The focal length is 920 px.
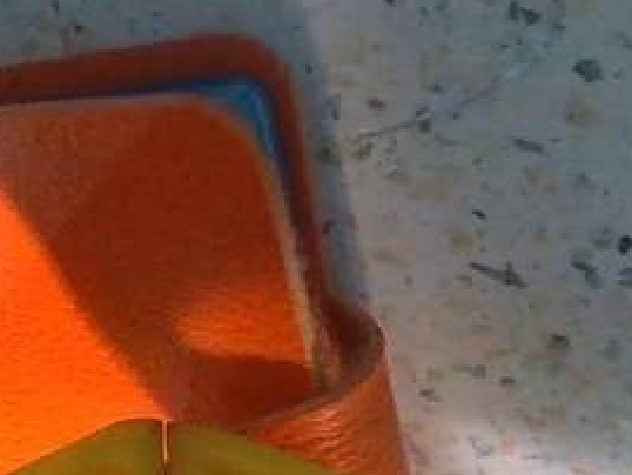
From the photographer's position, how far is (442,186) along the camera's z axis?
97 mm

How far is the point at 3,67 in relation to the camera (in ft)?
0.344

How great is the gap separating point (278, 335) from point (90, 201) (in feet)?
0.079

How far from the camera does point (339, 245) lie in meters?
0.103

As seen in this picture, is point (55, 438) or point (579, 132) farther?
point (55, 438)

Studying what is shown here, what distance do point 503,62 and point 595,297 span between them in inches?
0.99

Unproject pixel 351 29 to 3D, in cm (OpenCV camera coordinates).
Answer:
(0.3, -2.1, 9.3)

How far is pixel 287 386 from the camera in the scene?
0.332 ft

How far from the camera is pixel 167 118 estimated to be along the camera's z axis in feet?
0.293

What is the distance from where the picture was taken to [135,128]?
9.0 centimetres

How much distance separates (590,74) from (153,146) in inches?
1.64

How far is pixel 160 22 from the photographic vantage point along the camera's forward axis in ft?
0.320

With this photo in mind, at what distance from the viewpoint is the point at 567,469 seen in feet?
0.348

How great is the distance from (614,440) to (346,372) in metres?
0.028

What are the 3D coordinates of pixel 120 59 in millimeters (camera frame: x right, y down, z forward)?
(-22, -20, 100)

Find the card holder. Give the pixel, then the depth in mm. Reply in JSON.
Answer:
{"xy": [69, 238], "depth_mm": 98}
